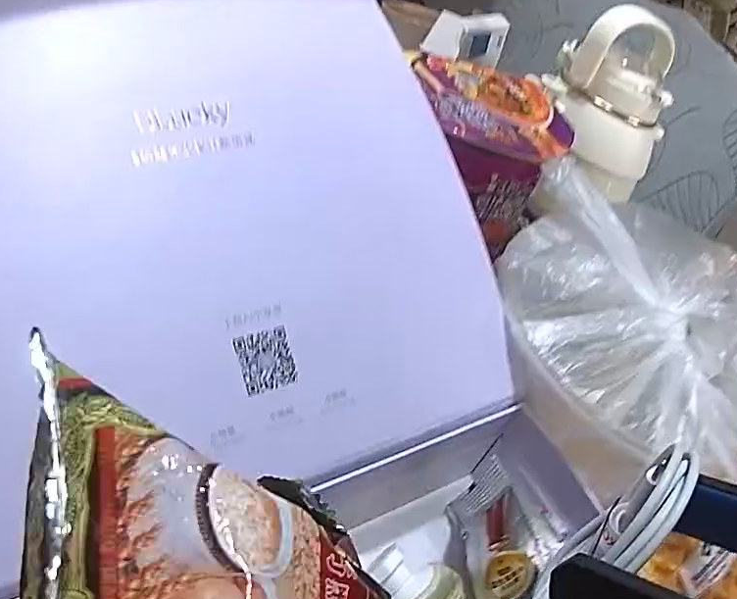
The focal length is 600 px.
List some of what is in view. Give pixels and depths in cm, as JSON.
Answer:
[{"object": "crinkled foil snack bag", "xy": [177, 594], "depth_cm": 6.5}]

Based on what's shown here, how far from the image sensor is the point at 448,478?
0.864 feet

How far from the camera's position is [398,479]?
0.226 metres

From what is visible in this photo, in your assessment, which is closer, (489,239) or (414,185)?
(414,185)

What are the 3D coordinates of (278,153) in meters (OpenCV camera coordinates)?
(-0.030, -0.053, 0.213)

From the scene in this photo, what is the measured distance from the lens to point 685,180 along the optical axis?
556 millimetres

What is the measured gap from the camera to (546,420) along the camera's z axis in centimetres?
23.8

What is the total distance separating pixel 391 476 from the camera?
220mm

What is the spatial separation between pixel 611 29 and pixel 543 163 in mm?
141

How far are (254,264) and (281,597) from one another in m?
0.139

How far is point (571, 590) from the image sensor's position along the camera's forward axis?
4.85 inches

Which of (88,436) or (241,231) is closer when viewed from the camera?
(88,436)

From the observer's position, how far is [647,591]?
109 mm

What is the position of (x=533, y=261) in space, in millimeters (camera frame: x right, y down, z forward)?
(73, -19, 260)

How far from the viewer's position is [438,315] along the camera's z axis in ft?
0.762

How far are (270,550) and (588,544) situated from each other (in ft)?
0.323

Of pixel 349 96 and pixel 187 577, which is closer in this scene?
pixel 187 577

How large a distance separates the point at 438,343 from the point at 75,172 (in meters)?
0.142
